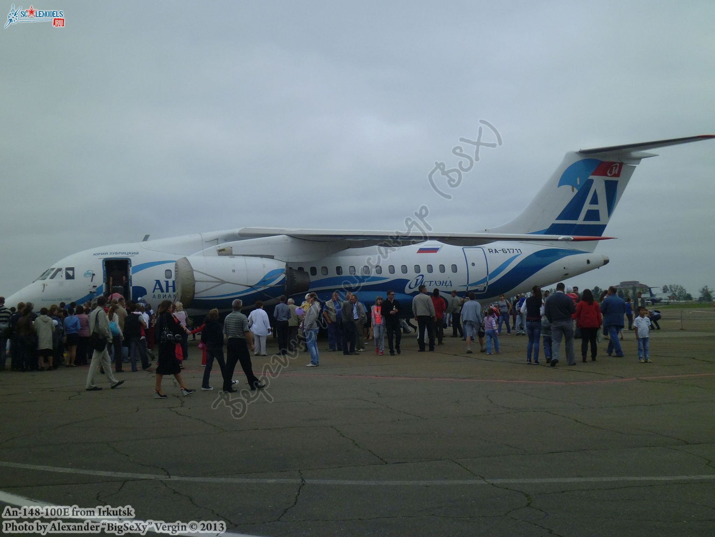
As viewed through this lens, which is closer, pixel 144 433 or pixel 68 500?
pixel 68 500

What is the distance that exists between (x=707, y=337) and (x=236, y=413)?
56.4ft

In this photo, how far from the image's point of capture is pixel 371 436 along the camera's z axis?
22.4ft

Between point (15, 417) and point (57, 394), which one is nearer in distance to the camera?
point (15, 417)

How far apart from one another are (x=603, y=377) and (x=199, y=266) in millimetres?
11834

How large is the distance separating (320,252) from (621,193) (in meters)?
12.6

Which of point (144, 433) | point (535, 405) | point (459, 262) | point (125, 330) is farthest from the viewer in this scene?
point (459, 262)

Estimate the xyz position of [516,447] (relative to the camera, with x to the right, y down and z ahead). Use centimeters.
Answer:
(175, 197, 626)

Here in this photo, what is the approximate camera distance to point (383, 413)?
8133 millimetres

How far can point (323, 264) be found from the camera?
20484 mm

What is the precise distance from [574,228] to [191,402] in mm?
18114

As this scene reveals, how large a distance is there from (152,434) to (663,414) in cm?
677

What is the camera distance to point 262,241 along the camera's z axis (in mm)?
19391

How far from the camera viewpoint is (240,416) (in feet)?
26.5

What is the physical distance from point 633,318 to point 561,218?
19.0 feet

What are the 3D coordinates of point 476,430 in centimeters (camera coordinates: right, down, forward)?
(148, 200, 704)

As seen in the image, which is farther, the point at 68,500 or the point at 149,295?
the point at 149,295

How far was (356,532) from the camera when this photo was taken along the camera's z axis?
406 centimetres

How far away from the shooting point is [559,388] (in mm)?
9961

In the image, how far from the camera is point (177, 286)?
17625 millimetres

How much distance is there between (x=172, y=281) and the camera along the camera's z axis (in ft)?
60.8

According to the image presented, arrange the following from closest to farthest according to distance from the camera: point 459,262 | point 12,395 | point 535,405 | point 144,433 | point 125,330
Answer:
point 144,433, point 535,405, point 12,395, point 125,330, point 459,262

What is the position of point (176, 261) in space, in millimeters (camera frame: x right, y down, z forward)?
(-5761, -217, 18094)
